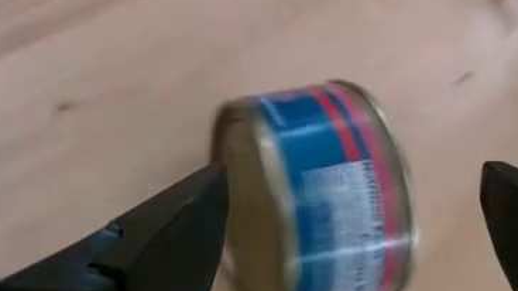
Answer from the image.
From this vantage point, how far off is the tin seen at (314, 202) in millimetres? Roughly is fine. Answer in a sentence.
The distance between the camera and the tin comes out to 130 mm.
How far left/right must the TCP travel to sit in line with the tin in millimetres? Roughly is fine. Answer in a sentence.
The off-center distance of the tin from the gripper centerline is 8 mm left.
